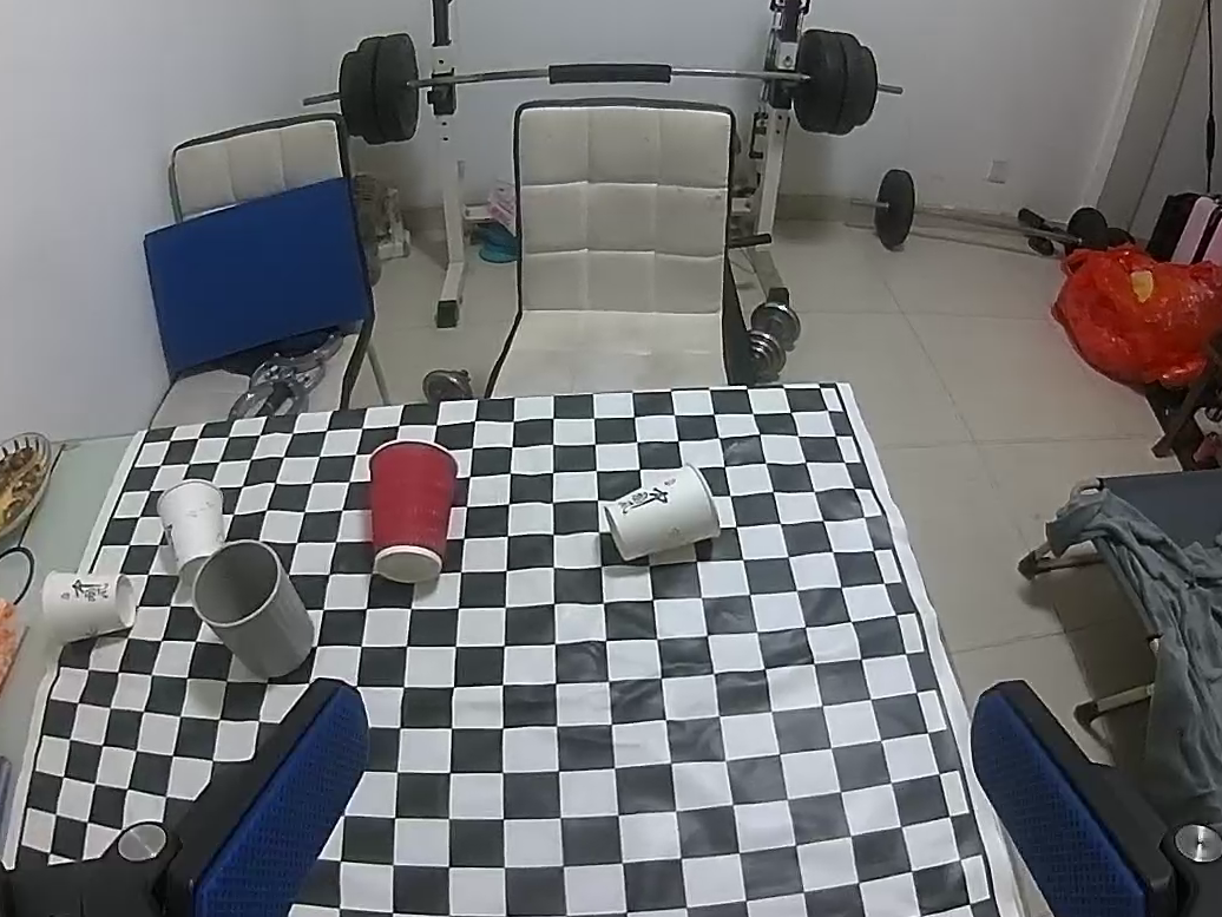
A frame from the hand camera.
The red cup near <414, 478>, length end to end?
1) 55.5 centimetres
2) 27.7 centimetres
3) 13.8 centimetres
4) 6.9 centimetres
3
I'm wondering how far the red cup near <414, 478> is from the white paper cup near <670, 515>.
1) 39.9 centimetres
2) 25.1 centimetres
2
